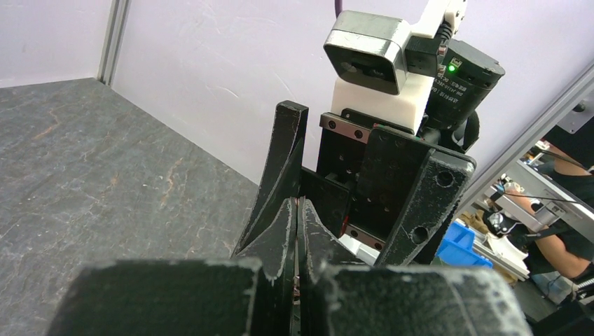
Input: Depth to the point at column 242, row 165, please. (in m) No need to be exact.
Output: 0.89 metres.
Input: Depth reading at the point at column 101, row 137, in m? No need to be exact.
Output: 0.68 metres.
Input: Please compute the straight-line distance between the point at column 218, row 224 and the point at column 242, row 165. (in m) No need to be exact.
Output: 0.27 metres.
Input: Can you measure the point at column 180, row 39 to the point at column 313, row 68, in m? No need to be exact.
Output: 0.37 metres.
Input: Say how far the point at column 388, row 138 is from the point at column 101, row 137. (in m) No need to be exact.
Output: 0.71 metres.
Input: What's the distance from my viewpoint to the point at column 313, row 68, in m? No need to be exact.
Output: 0.74 metres.
